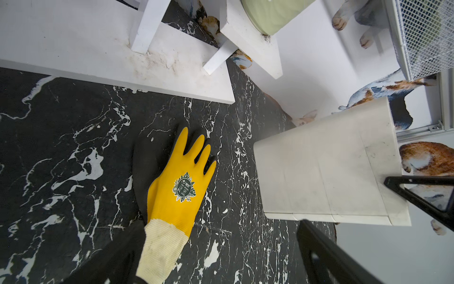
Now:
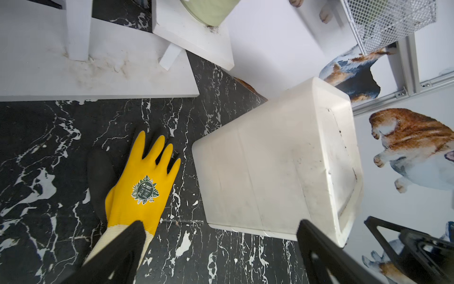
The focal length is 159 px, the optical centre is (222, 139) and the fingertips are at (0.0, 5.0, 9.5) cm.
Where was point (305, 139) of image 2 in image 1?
[379, 139]
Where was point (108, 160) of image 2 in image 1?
[153, 150]
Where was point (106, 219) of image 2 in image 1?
[147, 212]
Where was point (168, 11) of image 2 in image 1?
[235, 14]
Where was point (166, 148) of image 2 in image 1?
[204, 148]
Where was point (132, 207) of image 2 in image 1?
[171, 203]
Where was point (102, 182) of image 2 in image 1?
[146, 171]
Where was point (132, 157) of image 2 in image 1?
[176, 151]
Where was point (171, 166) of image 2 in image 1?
[207, 168]
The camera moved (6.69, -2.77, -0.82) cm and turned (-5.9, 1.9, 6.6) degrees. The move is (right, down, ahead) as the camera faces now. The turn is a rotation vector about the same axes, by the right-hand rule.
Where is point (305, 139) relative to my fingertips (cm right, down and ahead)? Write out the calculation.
Match in image 1: (379, 139)
Lens distortion: small
Without the rotation = (379, 139) rotated by (5.9, -1.9, -6.6) degrees = (369, 105)
Shift in x = 369 - 305 = 64 px
Pixels from centre = 369 - 222 = 147 px
Depth = (focal length * move right - pixels from centre * move ahead) / shift = (159 * 6.69 - 147 * (-0.82)) / 64 = (1063.71 - (-120.54)) / 64 = 1184.25 / 64 = 18.5 cm
Right of the camera = (x - centre x) * depth / focal length = (305 - 222) * 18.5 / 159 = 9.7 cm
Down from the camera = (y - centre y) * depth / focal length = (139 - 139) * 18.5 / 159 = 0.0 cm
From the fingertips = (right, down, depth) - fingertips = (9.7, 0.0, 18.5) - (0.0, 5.0, 9.5) = (9.7, -5.0, 9.0) cm
If I closed now, would that point be between the fingertips? no
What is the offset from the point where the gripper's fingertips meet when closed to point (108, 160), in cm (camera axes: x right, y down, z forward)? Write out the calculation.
Match in image 1: (153, 150)
Lens distortion: small
Without the rotation = (153, 150) rotated by (5.9, -1.9, -6.6) degrees = (148, 142)
Shift in x = 148 - 108 = 40 px
Pixels from centre = 148 - 222 = -74 px
Depth = (focal length * move right - pixels from centre * move ahead) / shift = (159 * 6.69 - (-74) * (-0.82)) / 40 = (1063.71 - 60.68) / 40 = 1003.03 / 40 = 25.1 cm
Right of the camera ≈ -18.0 cm
Down from the camera ≈ 3.1 cm
From the fingertips = (right, down, depth) - fingertips = (-18.0, 3.1, 25.1) - (0.0, 5.0, 9.5) = (-18.0, -1.9, 15.6) cm
If I closed now, would that point be between the fingertips? no
